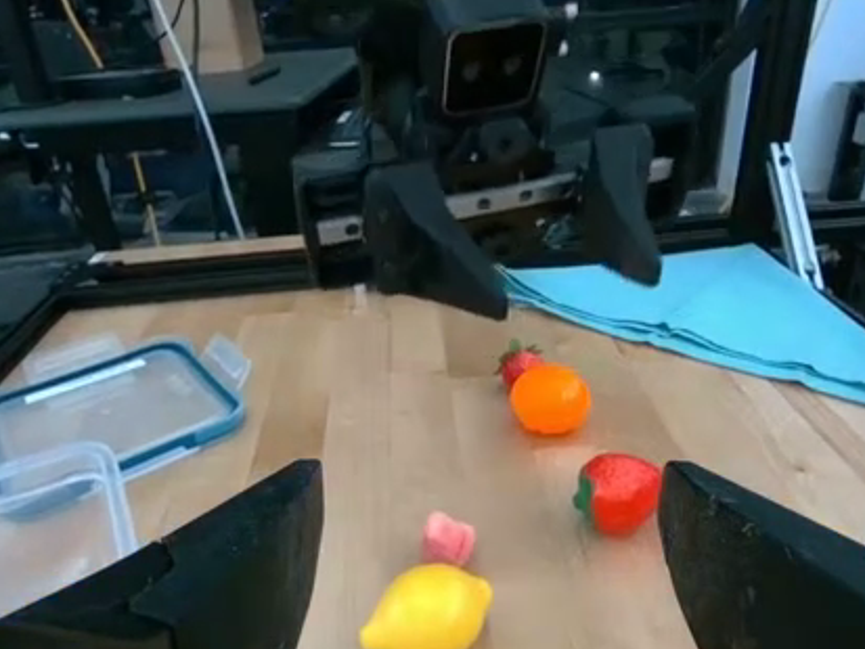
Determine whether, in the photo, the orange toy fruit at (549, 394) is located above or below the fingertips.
above
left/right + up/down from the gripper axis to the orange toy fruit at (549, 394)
right 7 cm, then down 11 cm
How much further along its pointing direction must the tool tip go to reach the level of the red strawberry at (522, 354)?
approximately 37 cm
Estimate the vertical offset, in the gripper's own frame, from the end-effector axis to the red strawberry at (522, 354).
down 10 cm
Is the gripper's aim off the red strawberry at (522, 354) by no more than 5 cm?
no
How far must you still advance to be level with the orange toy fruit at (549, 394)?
approximately 32 cm
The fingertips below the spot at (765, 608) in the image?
no
